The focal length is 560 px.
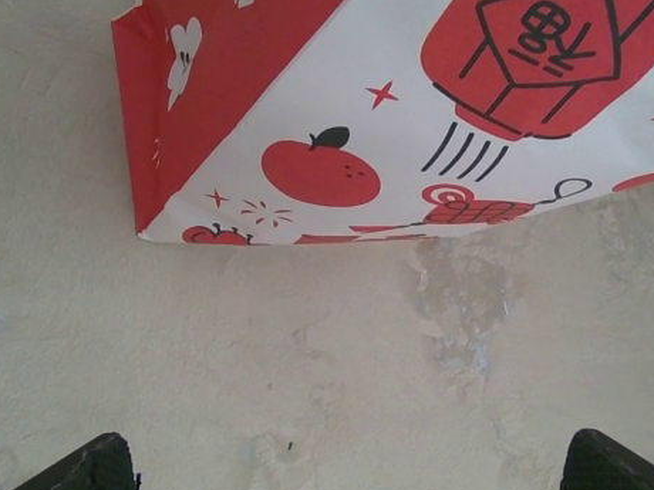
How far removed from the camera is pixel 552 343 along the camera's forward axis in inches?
14.78

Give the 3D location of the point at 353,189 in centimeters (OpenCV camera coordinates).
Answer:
(0.9, -1.8, 18.2)

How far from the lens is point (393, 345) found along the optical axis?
1.011ft

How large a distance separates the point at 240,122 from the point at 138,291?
11.0 centimetres

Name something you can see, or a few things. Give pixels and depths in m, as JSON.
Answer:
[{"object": "printed bag wall", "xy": [461, 73], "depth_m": 0.133}]

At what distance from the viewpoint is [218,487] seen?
24.0 centimetres

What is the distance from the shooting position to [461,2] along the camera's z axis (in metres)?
0.120

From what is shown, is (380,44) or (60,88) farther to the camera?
(60,88)

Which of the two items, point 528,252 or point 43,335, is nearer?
point 43,335

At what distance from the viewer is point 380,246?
1.055 feet

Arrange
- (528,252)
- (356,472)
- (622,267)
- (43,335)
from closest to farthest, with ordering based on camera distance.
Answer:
(43,335)
(356,472)
(528,252)
(622,267)

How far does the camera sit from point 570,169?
5.98 inches

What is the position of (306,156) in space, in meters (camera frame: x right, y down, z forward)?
(-0.006, -0.027, 0.173)

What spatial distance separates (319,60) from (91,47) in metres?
0.170

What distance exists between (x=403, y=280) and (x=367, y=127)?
7.07 inches

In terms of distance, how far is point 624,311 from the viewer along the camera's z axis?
1.404ft

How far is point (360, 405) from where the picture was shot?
28.7cm
